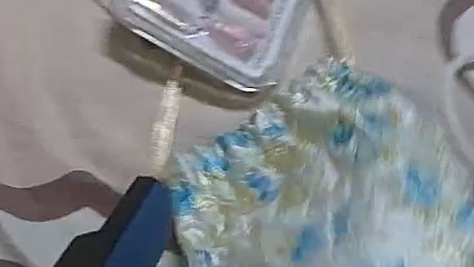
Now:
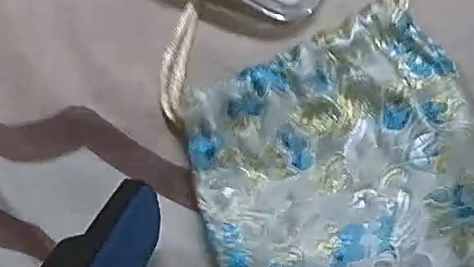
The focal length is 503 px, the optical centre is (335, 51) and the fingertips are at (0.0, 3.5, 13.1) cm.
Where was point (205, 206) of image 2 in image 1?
[189, 247]
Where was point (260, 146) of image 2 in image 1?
[231, 191]
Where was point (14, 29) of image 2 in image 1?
[14, 100]
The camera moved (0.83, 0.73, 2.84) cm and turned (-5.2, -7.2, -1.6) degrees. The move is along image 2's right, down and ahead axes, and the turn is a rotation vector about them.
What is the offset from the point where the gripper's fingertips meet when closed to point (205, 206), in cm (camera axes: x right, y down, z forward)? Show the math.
In image 1: (189, 247)
Lens distortion: too large to triangulate
Depth ~ 12.8 cm
Right of the camera ~ -3.5 cm
Down from the camera ~ 4.2 cm
Offset = (right, down, depth) - fingertips = (-3.5, 4.2, 12.8) - (0.0, 3.5, 13.1) = (-3.5, 0.7, -0.3) cm
Would the fingertips close on that exact spot? maybe
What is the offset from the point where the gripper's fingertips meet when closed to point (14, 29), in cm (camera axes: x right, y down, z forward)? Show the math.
In image 1: (14, 100)
Lens distortion: noticeable, but triangulation still works here
Without the rotation = (14, 100) rotated by (5.2, 7.2, 1.6) degrees = (97, 45)
Disparity in x = 97 - 14 = 83 px
Pixels from centre = 97 - 335 = -238 px
Depth = (focal length * move right - pixels from centre * move ahead) / disparity = (503 * 0.83 - (-238) * 2.84) / 83 = (417.49 - (-675.92)) / 83 = 1093.41 / 83 = 13.2 cm
Right of the camera ~ -9.9 cm
Down from the camera ~ -0.7 cm
Offset = (right, down, depth) - fingertips = (-9.9, -0.7, 13.2) - (0.0, 3.5, 13.1) = (-9.9, -4.2, 0.1) cm
Would the fingertips close on that exact spot? no
